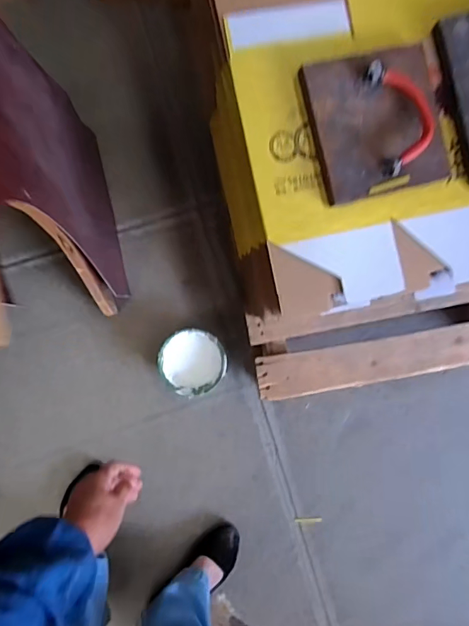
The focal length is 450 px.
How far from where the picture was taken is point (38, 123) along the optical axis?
652mm

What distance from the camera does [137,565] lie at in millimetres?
964

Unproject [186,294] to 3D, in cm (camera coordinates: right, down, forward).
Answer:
(-10.3, -4.0, 96.4)

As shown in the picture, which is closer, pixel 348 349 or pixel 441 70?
pixel 441 70

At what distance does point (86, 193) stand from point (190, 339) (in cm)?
33.3

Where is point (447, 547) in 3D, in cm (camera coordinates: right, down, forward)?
(51.8, 56.8, 109.8)

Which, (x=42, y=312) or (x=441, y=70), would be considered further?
(x=42, y=312)

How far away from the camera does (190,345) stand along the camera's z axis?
35.83 inches

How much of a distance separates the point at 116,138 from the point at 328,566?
3.459ft

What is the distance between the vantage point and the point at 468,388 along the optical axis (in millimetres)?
1061

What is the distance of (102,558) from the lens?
34.50 inches

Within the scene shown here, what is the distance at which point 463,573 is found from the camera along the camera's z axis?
43.21 inches

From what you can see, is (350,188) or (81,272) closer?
(350,188)

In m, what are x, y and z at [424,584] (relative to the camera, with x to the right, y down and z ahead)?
(0.453, 0.646, 1.080)

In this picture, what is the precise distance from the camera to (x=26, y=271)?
92.8cm

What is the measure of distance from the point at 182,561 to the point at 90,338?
0.519m

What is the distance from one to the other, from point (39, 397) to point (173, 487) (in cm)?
34.2

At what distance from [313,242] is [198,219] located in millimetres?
392

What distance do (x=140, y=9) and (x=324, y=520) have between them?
118.4 centimetres

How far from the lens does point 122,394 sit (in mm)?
960

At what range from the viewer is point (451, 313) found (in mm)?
979

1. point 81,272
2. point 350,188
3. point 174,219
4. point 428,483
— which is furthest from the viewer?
point 428,483

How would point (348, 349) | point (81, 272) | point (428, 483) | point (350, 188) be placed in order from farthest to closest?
point (428, 483), point (348, 349), point (81, 272), point (350, 188)
